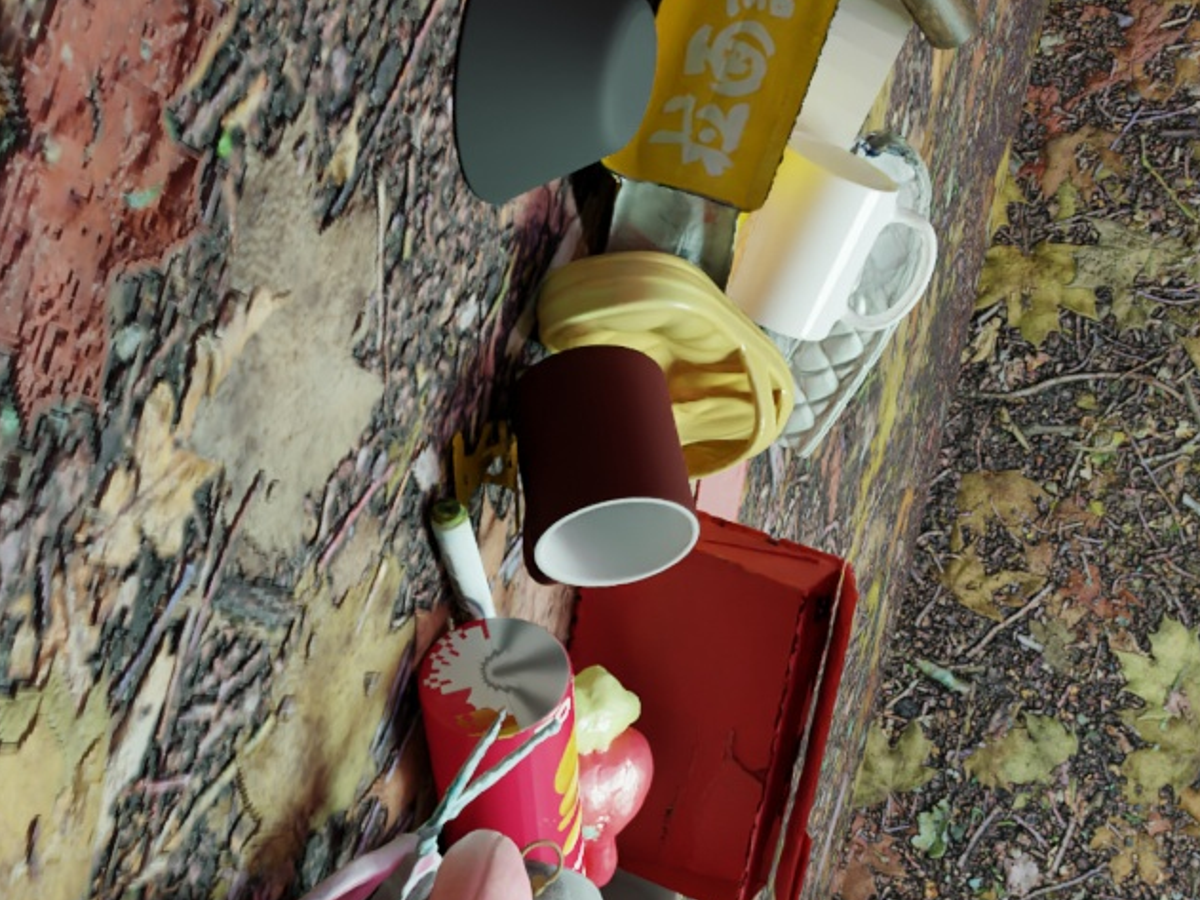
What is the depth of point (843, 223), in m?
0.91
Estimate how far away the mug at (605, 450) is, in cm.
78.8
